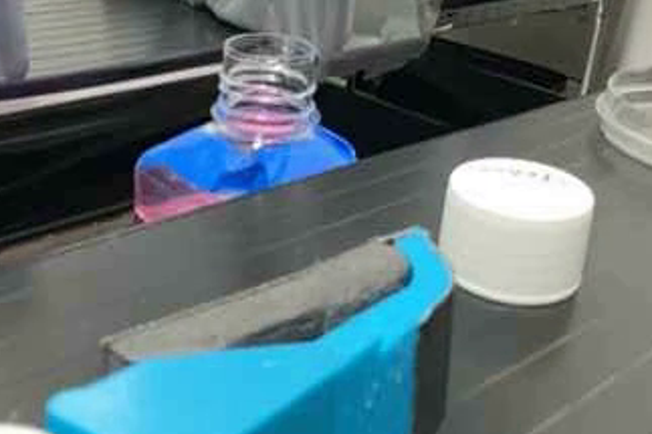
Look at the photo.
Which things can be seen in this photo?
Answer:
An open clear bottle with a blue label, a white cap, a blue and dark grey gripper, and part of a clear round object are in view.
Let's figure out how wide the object seen at (x=515, y=227) is. I need it in centimeters. Round it.
Answer:
The width across the object seen at (x=515, y=227) works out to 4 cm.
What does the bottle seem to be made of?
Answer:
It seems to be made of clear plastic.
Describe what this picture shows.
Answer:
A blue and dark grey gripper is in front of a dark grooved surface with a white cap on it, and an uncapped bottle with pink contents stands beyond.
